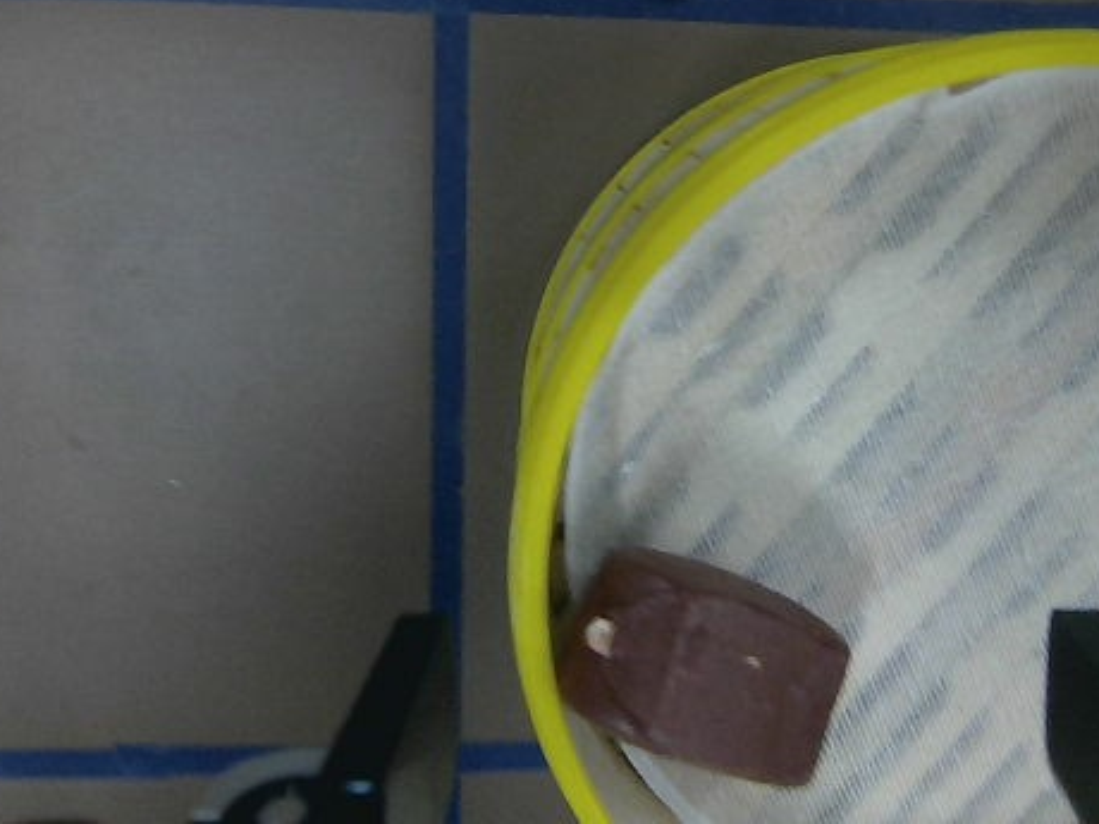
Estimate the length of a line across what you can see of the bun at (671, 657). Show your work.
Physical span ≈ 6.1 cm
Edge pixels: (562, 622), (833, 709)
Span in the image = √((833 − 562)² + (709 − 622)²) = 285 px
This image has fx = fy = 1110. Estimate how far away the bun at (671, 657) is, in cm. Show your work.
Distance from the camera = focal length × physical span ÷ span in the image = 1110 × 6.1 ÷ 285 = 23.8 cm
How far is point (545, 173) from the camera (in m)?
0.33
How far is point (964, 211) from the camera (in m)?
0.26
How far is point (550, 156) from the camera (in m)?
0.33
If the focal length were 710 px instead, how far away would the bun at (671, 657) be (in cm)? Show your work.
Distance from the camera = focal length × physical span ÷ span in the image = 710 × 6.1 ÷ 285 = 15.2 cm
